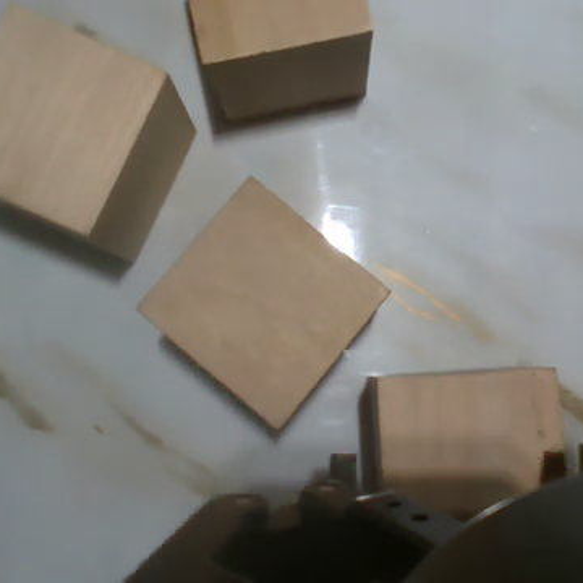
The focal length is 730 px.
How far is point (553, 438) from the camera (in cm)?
23.3
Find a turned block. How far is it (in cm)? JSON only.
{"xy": [282, 47], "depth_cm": 24.4}
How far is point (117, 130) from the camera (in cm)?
23.9
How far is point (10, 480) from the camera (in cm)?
28.2
